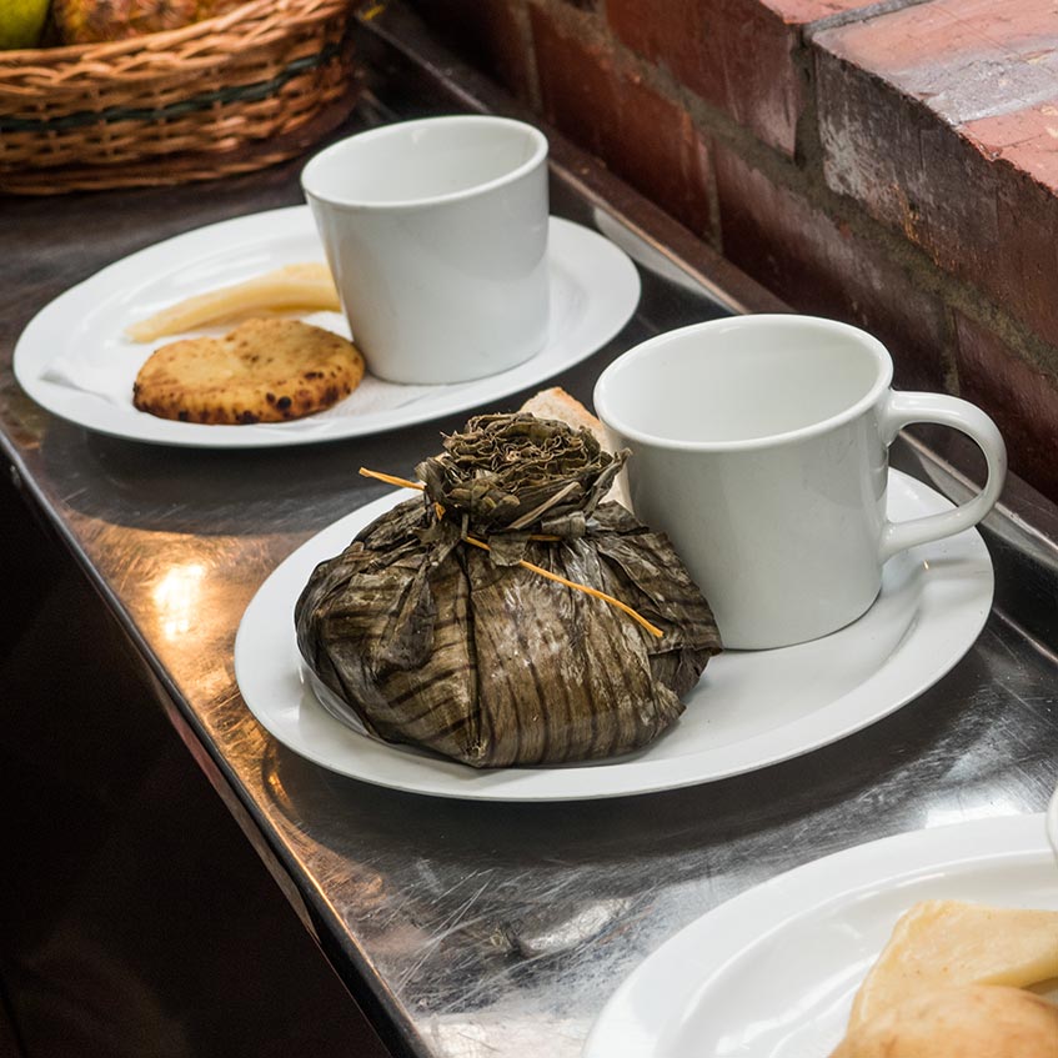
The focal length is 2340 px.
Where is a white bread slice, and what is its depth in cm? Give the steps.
Pixel: (577, 419)
Endpoints: (543, 390), (631, 509)
Apparent size = sqrt((631 - 543)^2 + (509 - 390)^2) = 148 px
Real size: about 5.7 cm
Distance = focal length * real size / apparent size = 2340 * 5.7 / 148 = 90.1 cm
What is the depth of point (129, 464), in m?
0.972
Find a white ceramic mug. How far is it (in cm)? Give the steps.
Pixel: (778, 465)
Endpoints: (621, 356), (906, 547)
Apparent size = sqrt((906 - 621)^2 + (547 - 356)^2) = 343 px
Real size: about 11.2 cm
Distance = focal length * real size / apparent size = 2340 * 11.2 / 343 = 76.4 cm
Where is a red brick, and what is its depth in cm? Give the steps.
Pixel: (828, 269)
Endpoints: (713, 159), (943, 366)
Apparent size = sqrt((943 - 713)^2 + (366 - 159)^2) = 309 px
Real size: about 12.7 cm
Distance = focal length * real size / apparent size = 2340 * 12.7 / 309 = 96.2 cm
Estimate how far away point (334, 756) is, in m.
0.733
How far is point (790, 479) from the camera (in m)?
0.738
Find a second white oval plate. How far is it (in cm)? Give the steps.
Pixel: (716, 708)
Endpoints: (260, 721), (972, 640)
Apparent size = sqrt((972 - 260)^2 + (721 - 640)^2) = 717 px
Real size: about 22.9 cm
Distance = focal length * real size / apparent size = 2340 * 22.9 / 717 = 74.7 cm
